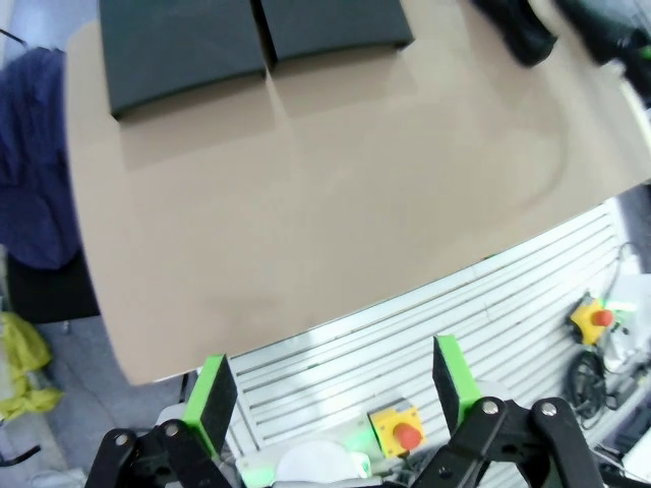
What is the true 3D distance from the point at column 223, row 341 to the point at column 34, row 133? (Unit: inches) 28 in
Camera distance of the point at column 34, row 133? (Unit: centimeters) 64 cm
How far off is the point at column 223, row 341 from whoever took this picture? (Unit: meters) 0.45 m
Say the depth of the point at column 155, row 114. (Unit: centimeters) 47 cm
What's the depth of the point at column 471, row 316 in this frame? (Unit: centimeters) 66 cm
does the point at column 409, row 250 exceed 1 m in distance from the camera nope
